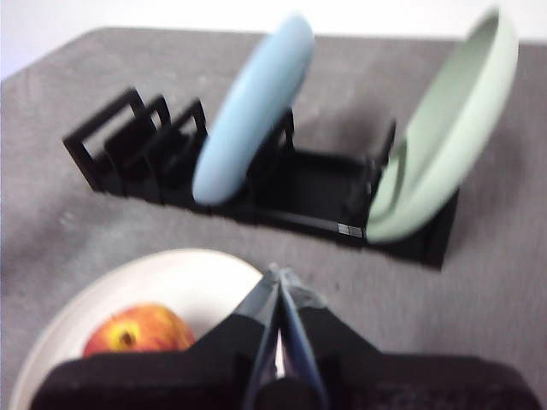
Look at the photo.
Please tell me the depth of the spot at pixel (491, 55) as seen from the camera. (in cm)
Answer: Approximately 21.8 cm.
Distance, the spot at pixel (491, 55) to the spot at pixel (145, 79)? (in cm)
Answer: Approximately 60.0 cm.
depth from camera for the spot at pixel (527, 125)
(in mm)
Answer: Approximately 452 mm.
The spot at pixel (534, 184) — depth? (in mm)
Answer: Approximately 385 mm.
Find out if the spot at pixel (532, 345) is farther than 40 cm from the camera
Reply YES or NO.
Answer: NO.
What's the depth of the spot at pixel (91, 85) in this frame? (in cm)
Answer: Approximately 69.2 cm.
